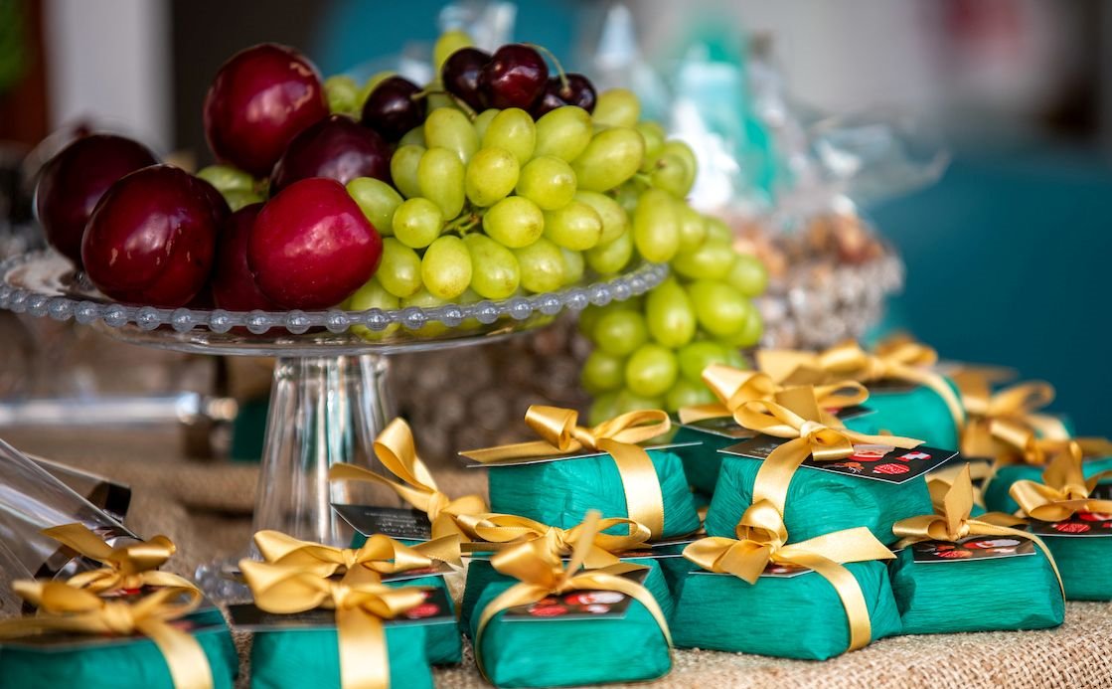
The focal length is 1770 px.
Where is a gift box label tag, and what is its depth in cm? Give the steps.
Pixel: (557, 457)
Endpoints: (464, 464), (698, 444)
Size in the image = √((698 − 464)² + (464 − 444)²) = 235 px
True size ≈ 7.9 cm
Depth = focal length × true size / size in the image = 1770 × 7.9 / 235 = 59.5 cm
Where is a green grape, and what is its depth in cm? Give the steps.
Pixel: (656, 226)
Endpoints: (653, 189), (659, 261)
Size in the image = √((659 − 653)² + (261 − 189)²) = 72 px
True size ≈ 2.8 cm
Depth = focal length × true size / size in the image = 1770 × 2.8 / 72 = 68.8 cm
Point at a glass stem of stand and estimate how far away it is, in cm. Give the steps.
Pixel: (319, 440)
Endpoints: (288, 532), (346, 356)
Size in the image = √((346 − 288)² + (532 − 356)²) = 185 px
True size ≈ 6.9 cm
Depth = focal length × true size / size in the image = 1770 × 6.9 / 185 = 66.0 cm
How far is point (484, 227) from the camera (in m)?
0.63
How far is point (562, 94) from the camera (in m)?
0.67
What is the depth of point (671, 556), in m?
0.58
